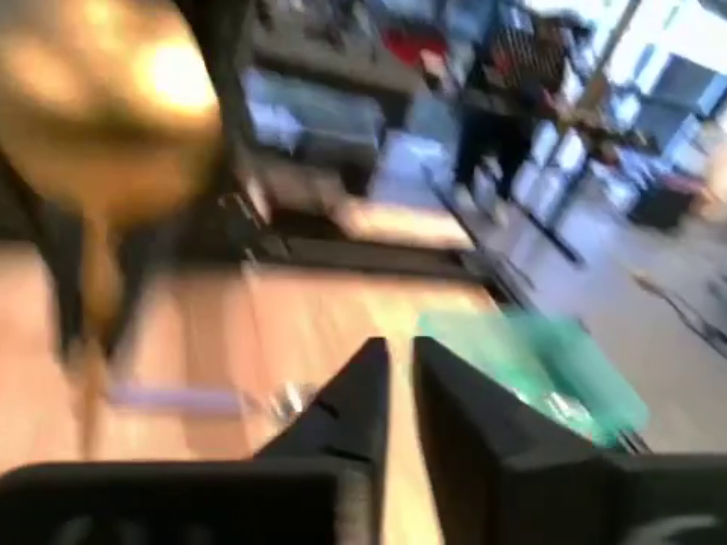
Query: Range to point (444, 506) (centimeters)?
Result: 8.4 cm
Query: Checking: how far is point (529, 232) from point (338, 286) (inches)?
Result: 115.4 in
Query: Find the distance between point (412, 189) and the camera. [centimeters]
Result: 310.2 cm
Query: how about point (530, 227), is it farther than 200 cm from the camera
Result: yes
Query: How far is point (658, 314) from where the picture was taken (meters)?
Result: 2.823 m
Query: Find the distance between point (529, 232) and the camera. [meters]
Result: 3.236 m
